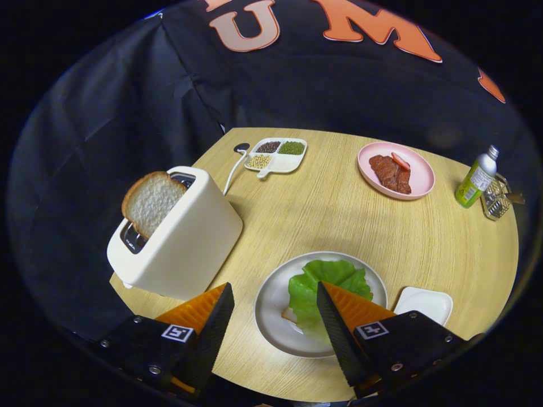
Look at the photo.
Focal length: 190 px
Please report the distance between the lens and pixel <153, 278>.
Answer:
0.184 meters
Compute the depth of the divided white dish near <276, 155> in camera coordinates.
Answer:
0.490 meters
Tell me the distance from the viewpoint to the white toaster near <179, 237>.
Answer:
0.217 meters
